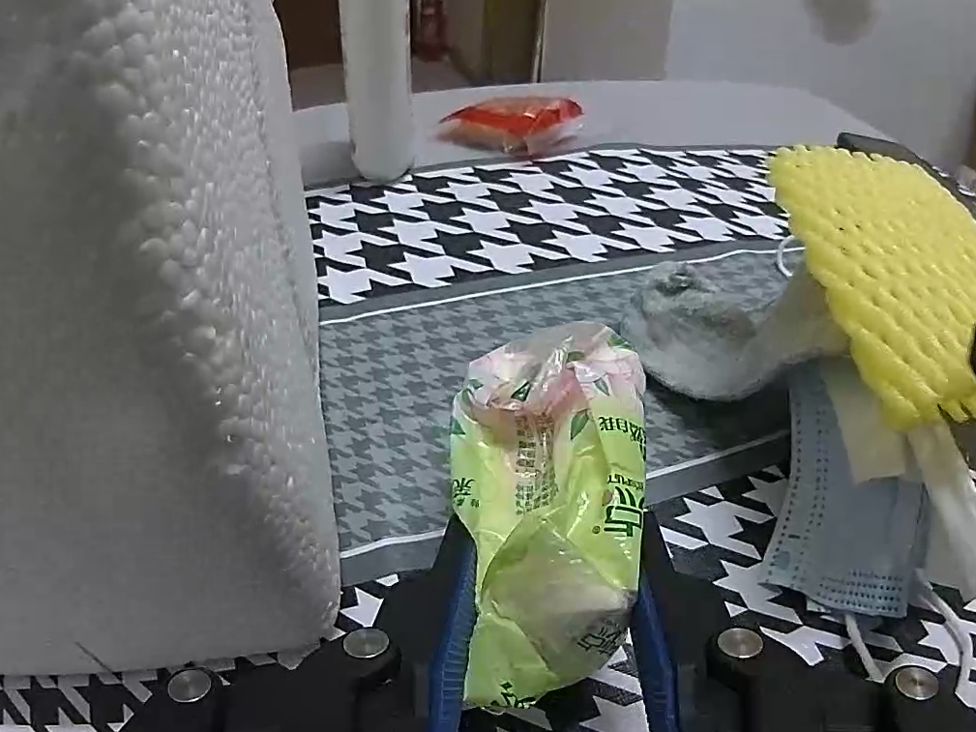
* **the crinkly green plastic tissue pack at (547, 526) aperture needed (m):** 0.036
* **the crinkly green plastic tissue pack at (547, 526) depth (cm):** 10.7
